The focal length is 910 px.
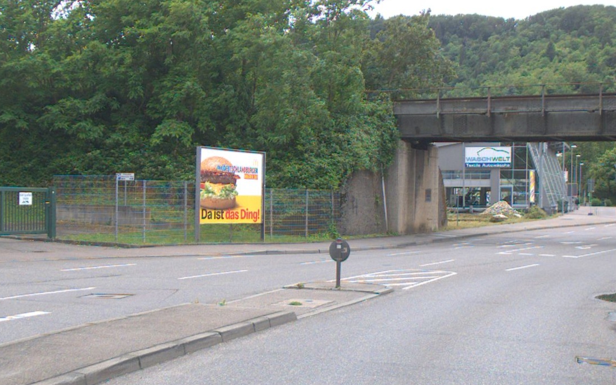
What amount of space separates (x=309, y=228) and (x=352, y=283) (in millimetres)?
20735

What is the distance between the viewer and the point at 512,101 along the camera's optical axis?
4200cm

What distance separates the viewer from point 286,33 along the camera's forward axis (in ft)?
135

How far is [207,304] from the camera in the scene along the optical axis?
13208mm

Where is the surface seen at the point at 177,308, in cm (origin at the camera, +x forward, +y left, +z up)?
(1269, 184, -155)

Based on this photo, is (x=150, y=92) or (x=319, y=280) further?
(x=150, y=92)

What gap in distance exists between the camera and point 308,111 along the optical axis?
1621 inches

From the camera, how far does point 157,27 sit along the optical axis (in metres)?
39.6

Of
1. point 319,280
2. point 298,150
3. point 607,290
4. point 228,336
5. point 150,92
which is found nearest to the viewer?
point 228,336

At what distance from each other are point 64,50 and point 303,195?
1516cm

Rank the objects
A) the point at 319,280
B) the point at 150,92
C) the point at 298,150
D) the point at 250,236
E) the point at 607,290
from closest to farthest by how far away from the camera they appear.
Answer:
1. the point at 607,290
2. the point at 319,280
3. the point at 250,236
4. the point at 298,150
5. the point at 150,92

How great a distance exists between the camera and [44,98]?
42894 mm

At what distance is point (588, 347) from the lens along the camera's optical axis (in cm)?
1119

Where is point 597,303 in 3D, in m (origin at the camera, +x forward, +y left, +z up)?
(16.24, -5.16, -1.88)

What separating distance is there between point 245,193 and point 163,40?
968 centimetres

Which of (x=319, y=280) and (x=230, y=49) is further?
(x=230, y=49)

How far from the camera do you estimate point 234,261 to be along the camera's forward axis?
84.8 feet

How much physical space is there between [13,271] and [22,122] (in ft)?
70.2

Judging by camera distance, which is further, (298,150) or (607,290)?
(298,150)

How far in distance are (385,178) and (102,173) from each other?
43.9 feet

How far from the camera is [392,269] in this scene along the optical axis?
23053mm

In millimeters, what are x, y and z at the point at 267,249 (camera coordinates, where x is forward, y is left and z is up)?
(30778, 1388, -1847)

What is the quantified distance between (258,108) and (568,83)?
1456cm
